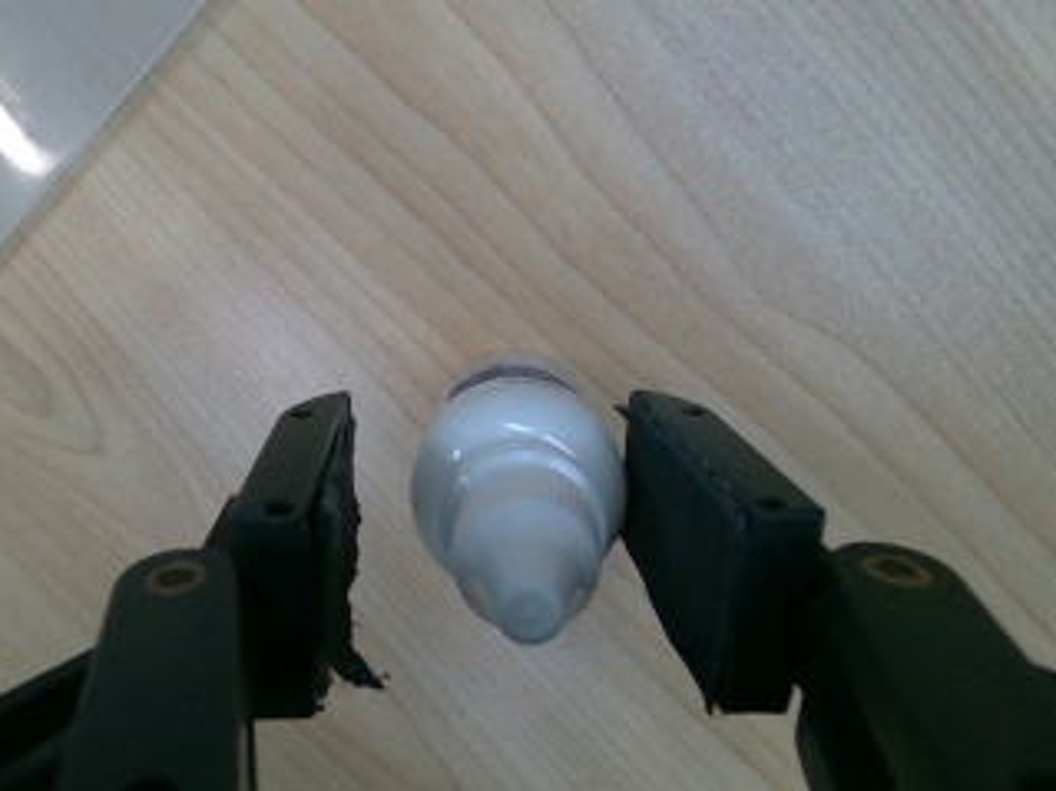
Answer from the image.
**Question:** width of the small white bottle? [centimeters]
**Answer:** 2.6

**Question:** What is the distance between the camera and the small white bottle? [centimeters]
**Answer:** 7.4

